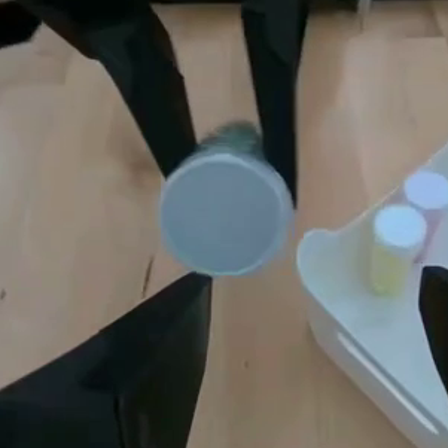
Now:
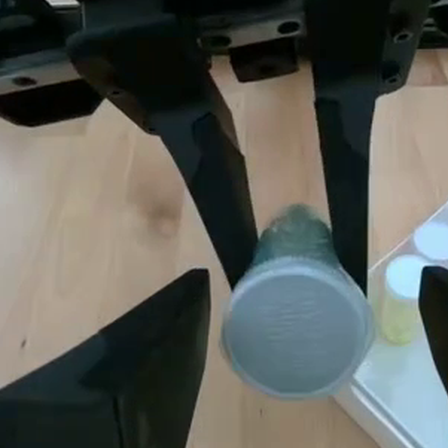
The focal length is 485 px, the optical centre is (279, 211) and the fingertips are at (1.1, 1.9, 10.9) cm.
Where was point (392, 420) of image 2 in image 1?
[380, 368]
